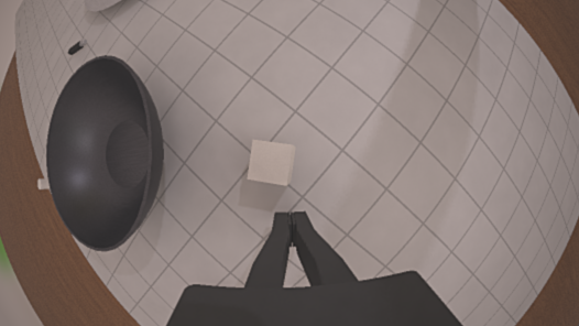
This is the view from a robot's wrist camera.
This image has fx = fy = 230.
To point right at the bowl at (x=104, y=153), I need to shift 21.3 cm left and 4.3 cm up.
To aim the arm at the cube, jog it 1.4 cm left and 4.8 cm up.
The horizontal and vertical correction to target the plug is 31.6 cm left and 20.2 cm up.
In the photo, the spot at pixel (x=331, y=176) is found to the right of the gripper.
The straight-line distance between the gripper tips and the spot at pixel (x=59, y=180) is 25.8 cm.
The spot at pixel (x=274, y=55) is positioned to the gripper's left.
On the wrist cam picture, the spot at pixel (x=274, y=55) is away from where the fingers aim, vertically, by 13.6 cm up.
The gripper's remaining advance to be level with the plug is 9.6 cm.
